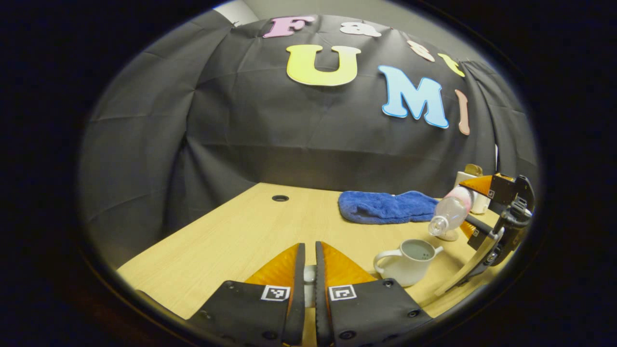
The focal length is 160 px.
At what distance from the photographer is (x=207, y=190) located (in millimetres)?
655

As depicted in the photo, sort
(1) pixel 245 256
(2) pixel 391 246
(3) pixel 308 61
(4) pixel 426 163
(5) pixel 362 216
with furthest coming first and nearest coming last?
1. (4) pixel 426 163
2. (3) pixel 308 61
3. (5) pixel 362 216
4. (2) pixel 391 246
5. (1) pixel 245 256

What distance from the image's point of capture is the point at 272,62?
515 millimetres

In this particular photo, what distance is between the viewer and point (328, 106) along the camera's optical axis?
56.9 cm

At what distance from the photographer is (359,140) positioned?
1.930ft

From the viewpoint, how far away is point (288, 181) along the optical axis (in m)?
0.670

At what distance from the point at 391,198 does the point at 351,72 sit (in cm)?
61.7

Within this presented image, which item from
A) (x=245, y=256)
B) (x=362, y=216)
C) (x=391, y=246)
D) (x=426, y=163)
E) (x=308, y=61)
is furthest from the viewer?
(x=426, y=163)

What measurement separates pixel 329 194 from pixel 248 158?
389 mm

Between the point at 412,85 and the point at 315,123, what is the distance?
56.1 cm

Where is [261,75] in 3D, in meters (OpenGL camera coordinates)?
(-0.211, 0.520, -0.527)

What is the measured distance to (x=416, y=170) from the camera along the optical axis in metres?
0.588

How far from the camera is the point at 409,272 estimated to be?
0.417ft

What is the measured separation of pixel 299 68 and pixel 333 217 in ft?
2.276

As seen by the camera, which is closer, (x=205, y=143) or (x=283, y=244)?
(x=283, y=244)

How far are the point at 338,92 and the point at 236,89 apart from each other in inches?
17.74

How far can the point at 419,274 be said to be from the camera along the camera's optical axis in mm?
117

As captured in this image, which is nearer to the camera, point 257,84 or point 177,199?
point 257,84

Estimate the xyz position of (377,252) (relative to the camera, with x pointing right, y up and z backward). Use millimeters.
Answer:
(137, -171, -253)

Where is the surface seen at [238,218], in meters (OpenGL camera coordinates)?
(-0.177, -0.117, -0.347)

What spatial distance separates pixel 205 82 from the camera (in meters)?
0.514

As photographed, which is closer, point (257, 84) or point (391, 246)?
point (391, 246)

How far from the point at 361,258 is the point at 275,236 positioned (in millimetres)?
179
